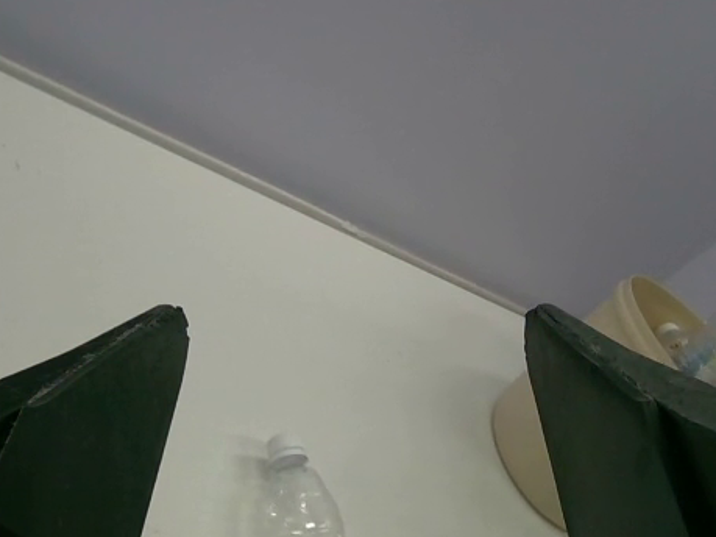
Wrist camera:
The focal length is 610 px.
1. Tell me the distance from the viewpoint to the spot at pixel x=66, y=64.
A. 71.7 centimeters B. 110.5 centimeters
A
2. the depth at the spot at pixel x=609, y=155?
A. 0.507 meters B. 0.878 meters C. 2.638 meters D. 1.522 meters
B
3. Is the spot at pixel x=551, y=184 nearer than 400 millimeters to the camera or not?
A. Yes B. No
B
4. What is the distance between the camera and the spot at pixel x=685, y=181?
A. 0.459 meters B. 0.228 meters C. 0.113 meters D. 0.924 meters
D
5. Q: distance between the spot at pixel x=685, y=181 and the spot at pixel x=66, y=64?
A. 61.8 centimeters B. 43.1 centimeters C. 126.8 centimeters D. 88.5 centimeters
D
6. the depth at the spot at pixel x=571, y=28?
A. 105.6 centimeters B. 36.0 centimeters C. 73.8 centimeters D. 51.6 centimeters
C
